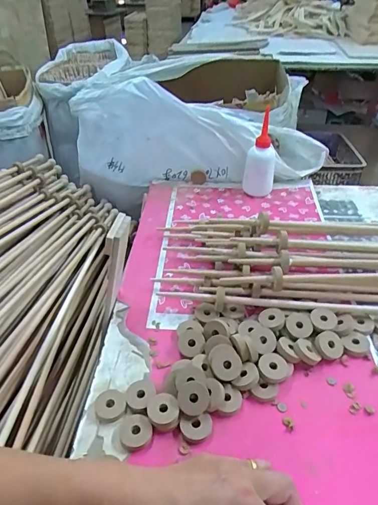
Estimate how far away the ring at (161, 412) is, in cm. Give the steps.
Edge pixels: (162, 393), (162, 431)
Actual span ≈ 4.3 cm
Span in the image = 431 − 393 = 38 px
Focal length ≈ 380 px
Distance = focal length × actual span / span in the image = 380 × 4.3 / 38 = 43.0 cm
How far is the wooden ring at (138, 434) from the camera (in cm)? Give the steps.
Edge pixels: (135, 414), (135, 449)
Actual span ≈ 3.9 cm
Span in the image = 449 − 414 = 35 px
Distance = focal length × actual span / span in the image = 380 × 3.9 / 35 = 42.3 cm
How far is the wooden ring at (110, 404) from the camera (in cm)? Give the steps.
Edge pixels: (110, 389), (110, 422)
Actual span ≈ 3.7 cm
Span in the image = 422 − 389 = 33 px
Distance = focal length × actual span / span in the image = 380 × 3.7 / 33 = 42.6 cm
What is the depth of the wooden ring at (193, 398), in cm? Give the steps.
Edge pixels: (193, 380), (193, 416)
Actual span ≈ 4.0 cm
Span in the image = 416 − 380 = 36 px
Distance = focal length × actual span / span in the image = 380 × 4.0 / 36 = 42.2 cm
